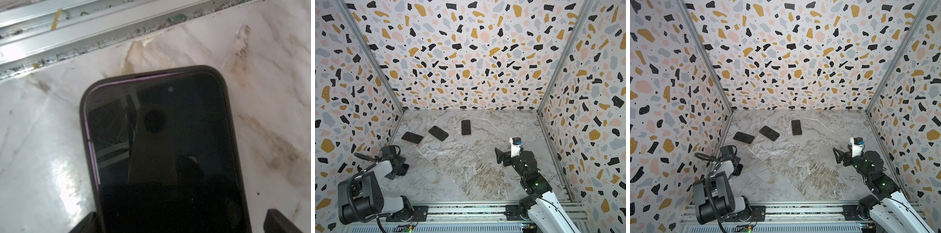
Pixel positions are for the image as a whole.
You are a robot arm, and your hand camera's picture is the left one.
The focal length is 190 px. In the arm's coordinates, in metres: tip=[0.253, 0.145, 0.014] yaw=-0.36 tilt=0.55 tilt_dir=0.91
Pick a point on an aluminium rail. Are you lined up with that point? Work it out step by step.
Aluminium rail: pixel (91, 7)
Where the gripper would land: (179, 222)
Error right in the picture ~ -0.060 m
Error up in the picture ~ 0.134 m
Picture right, in the arm's axes = (cos(yaw), sin(yaw)) = (cos(-0.36), sin(-0.36)) = (0.936, -0.352)
Picture up, in the arm's axes = (-sin(yaw), cos(yaw)) = (0.352, 0.936)
Move = error right * picture right + error up * picture up = -0.060 * (0.936, -0.352) + 0.134 * (0.352, 0.936) = (-0.009, 0.147) m
New position = tip + move = (0.253, 0.145) + (-0.009, 0.147) = (0.244, 0.292) m
Distance to move = sqrt((-0.009)**2 + 0.147**2) = 0.147 m
Lined up (within 0.02 m)? 0.147 >= 0.02, so no
